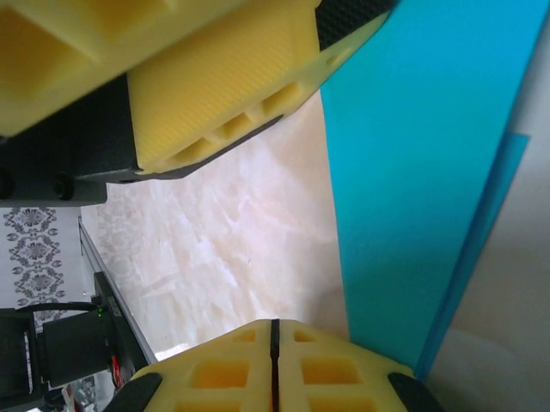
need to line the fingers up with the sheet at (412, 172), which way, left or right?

right

